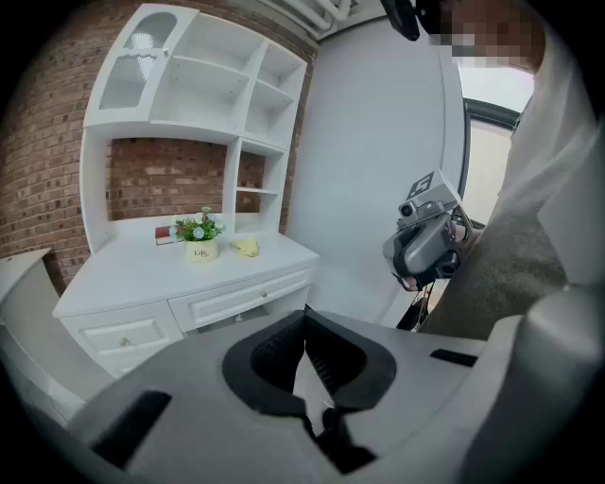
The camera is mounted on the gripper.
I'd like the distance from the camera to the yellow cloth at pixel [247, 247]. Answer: 56.3 cm
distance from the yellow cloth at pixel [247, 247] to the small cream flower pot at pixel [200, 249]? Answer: 18.0 cm
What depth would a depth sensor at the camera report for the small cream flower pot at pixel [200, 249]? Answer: 43.6 cm
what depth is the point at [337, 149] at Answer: 87.2 cm
